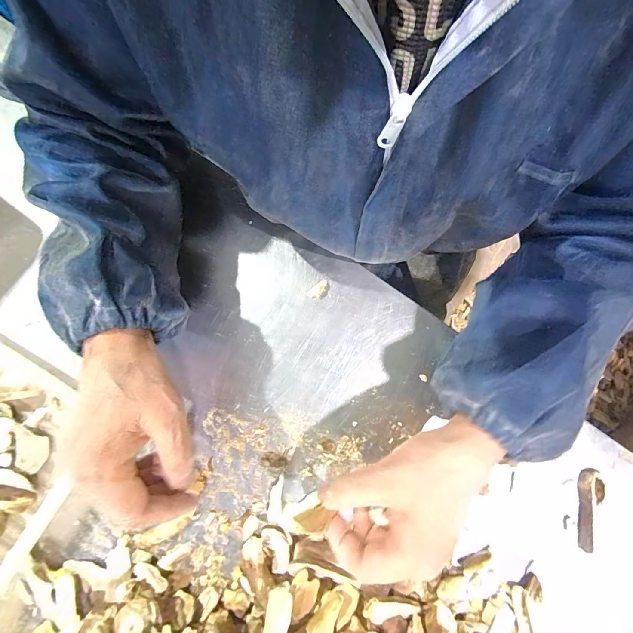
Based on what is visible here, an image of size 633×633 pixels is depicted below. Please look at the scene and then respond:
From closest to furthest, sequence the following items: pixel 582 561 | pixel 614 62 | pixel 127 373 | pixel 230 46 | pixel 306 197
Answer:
pixel 614 62, pixel 230 46, pixel 127 373, pixel 306 197, pixel 582 561

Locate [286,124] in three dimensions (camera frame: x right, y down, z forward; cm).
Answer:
(-1.7, -11.8, 19.8)

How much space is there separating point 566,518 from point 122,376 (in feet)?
1.219

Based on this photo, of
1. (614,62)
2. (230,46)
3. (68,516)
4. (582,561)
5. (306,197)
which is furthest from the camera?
(68,516)

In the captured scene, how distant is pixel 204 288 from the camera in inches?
13.56

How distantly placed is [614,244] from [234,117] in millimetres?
276

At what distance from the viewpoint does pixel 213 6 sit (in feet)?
0.540

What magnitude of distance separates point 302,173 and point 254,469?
0.253m

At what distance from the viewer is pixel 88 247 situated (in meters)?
0.228

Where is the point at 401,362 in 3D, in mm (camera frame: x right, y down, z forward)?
(84, 43, 320)

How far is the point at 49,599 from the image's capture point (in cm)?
29.9

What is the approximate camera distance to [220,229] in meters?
0.356

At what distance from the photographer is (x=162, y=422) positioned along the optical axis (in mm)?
225

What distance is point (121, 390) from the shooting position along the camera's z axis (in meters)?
0.219

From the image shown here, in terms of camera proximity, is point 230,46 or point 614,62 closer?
point 614,62

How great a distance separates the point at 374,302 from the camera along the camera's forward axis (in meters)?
0.334

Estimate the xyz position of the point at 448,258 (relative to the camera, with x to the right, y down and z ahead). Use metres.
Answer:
(0.155, -0.069, 0.373)

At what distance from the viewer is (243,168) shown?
23.8cm

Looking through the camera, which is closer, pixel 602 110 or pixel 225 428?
pixel 602 110

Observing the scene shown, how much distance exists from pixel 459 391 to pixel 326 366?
13.8 cm

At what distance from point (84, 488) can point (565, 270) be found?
0.335m

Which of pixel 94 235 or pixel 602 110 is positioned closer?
pixel 602 110

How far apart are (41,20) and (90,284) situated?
0.517ft
